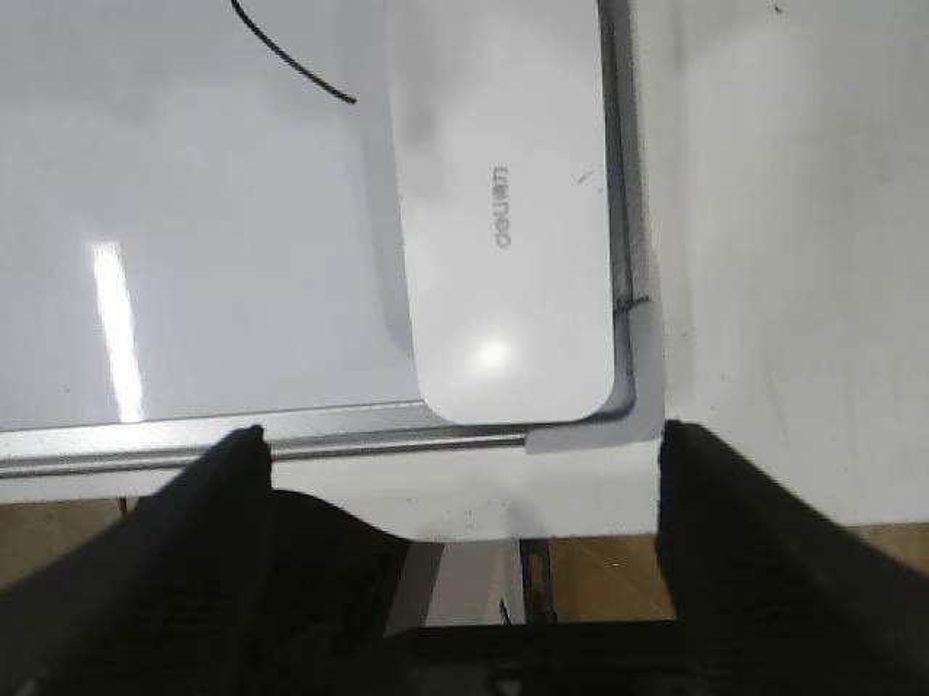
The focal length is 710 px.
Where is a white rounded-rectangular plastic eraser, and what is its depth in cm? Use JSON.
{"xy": [495, 79], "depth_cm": 20.5}
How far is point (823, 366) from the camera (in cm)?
25.0
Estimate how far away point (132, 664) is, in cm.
7.1
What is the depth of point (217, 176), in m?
0.251
